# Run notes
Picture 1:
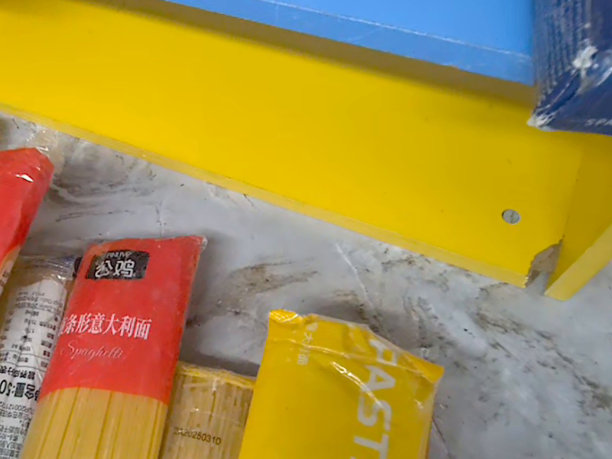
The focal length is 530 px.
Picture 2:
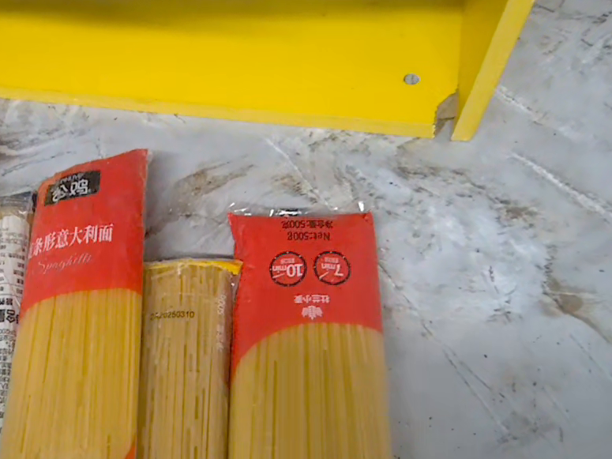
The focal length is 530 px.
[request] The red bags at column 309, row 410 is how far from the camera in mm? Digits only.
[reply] 266
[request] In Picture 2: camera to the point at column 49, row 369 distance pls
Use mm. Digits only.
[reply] 256
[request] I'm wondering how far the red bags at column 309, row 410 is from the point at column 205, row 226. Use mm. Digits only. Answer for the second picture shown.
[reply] 142
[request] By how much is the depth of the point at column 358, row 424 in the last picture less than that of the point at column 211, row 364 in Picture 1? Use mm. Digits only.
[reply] 47
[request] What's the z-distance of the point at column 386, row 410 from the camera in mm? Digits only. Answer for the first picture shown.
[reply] 250
